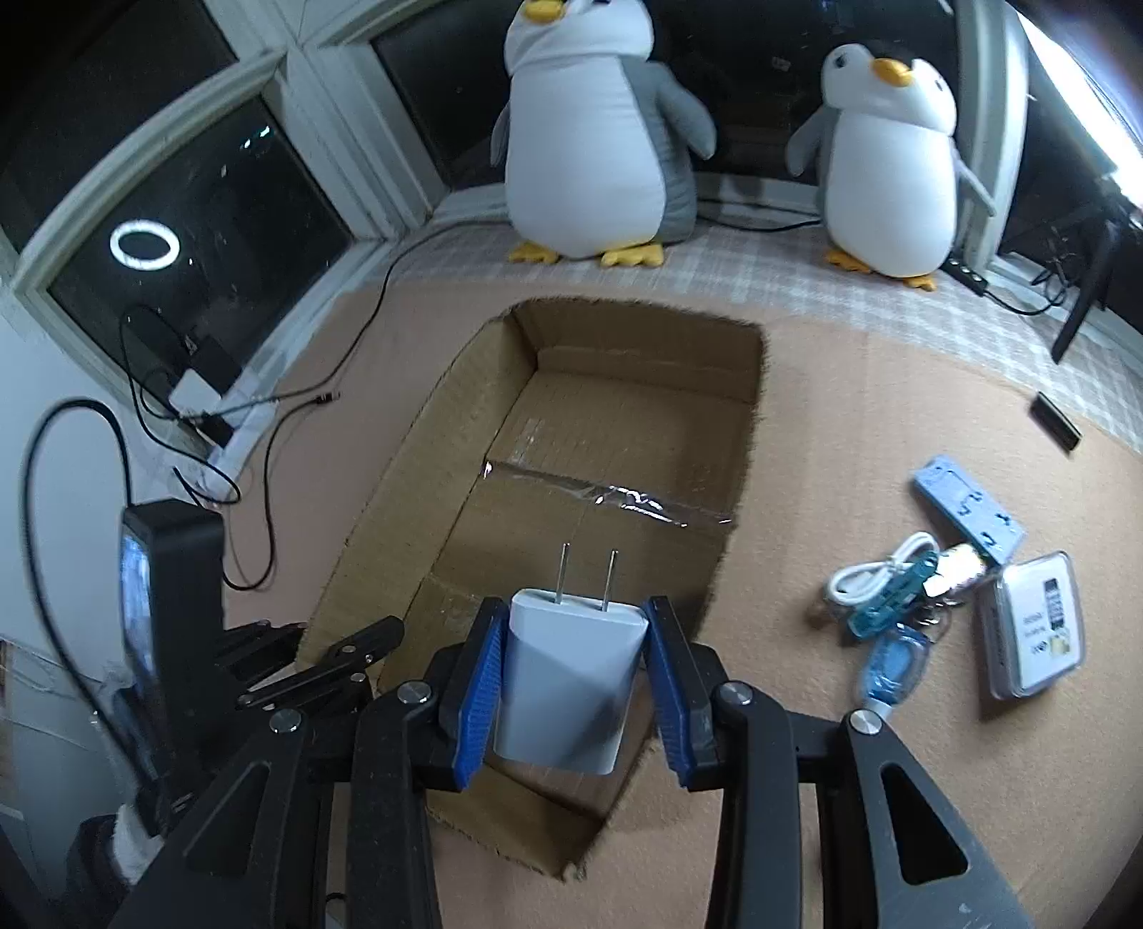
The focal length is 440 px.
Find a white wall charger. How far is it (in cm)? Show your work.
Location: (571, 672)
Edge pixels: (505, 648), (637, 671)
Apparent span = √((637 - 505)² + (671 - 648)²) = 134 px
Real span ≈ 3.5 cm
Depth = focal length × real span / apparent span = 440 × 3.5 / 134 = 11.5 cm
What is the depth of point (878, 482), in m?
0.208
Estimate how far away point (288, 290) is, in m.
0.463
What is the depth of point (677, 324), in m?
0.224
